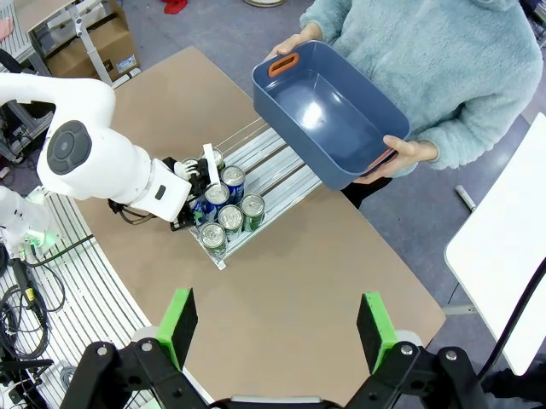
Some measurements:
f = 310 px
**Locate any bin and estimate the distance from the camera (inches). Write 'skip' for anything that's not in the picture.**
x=328, y=111, 25.0 inches

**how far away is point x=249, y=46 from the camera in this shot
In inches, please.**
80.2 inches

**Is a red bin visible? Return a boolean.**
False

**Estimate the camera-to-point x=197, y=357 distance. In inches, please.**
25.9 inches

